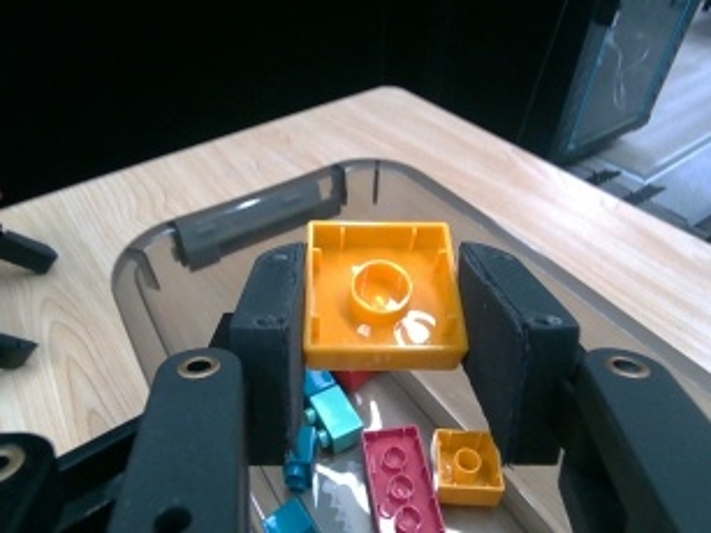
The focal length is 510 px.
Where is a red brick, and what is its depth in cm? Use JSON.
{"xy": [401, 478], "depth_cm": 26.0}
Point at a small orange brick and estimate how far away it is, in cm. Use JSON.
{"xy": [466, 464], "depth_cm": 26.2}
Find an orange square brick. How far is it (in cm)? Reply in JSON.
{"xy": [380, 293], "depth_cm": 11.1}
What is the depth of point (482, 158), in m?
0.533
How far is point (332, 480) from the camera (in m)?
0.272
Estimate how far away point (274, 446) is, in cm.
7.8
